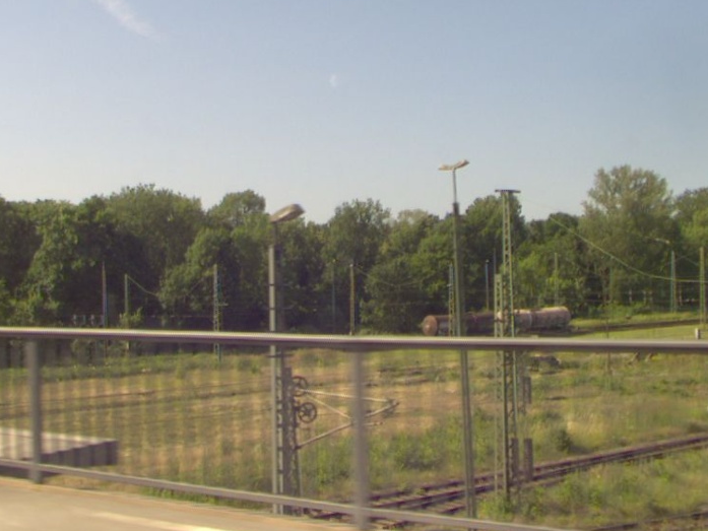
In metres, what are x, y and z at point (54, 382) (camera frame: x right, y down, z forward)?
(-1.85, 0.69, 6.00)

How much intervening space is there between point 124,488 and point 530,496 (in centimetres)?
1726

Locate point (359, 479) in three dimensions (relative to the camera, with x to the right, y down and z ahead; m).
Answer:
(0.15, 9.68, 46.91)

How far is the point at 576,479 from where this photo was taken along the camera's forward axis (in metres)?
43.0

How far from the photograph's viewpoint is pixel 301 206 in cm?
1715

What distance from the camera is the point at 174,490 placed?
4262 cm

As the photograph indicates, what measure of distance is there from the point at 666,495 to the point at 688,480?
6.96 feet

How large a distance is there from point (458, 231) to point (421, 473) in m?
21.2

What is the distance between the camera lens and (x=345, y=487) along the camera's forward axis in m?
45.1

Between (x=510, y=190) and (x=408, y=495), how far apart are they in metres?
23.3

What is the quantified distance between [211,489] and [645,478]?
1904cm

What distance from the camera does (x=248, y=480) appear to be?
44.0 m

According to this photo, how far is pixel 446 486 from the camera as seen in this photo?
152 feet

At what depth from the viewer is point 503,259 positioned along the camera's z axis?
61855mm

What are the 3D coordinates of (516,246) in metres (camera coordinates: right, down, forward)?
(9.71, -1.12, 61.79)

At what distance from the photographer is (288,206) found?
56.5 feet

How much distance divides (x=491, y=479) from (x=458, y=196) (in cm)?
2146

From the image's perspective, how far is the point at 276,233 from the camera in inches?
695
